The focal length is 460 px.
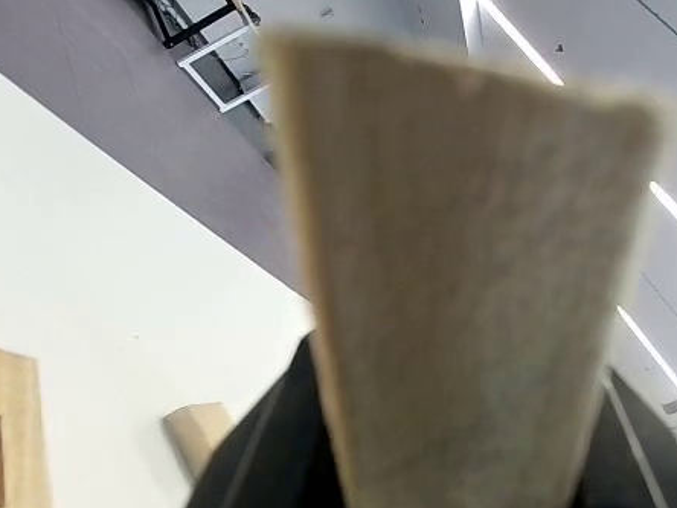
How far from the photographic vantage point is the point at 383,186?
0.146ft

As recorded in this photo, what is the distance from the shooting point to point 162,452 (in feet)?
1.185

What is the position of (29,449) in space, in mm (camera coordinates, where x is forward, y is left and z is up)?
(258, 158, -102)

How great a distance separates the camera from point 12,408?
268mm

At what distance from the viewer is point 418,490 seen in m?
0.053

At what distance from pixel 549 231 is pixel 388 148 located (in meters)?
0.018

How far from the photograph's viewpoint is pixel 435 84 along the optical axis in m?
0.041

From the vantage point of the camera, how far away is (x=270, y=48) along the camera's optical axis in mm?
42

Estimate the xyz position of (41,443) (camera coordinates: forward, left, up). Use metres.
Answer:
(0.267, 0.157, -0.102)

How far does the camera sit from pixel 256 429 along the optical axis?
61 millimetres

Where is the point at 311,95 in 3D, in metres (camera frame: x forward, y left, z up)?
(0.042, 0.002, 0.014)

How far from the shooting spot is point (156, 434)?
1.208 feet

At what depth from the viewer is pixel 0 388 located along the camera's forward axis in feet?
0.885
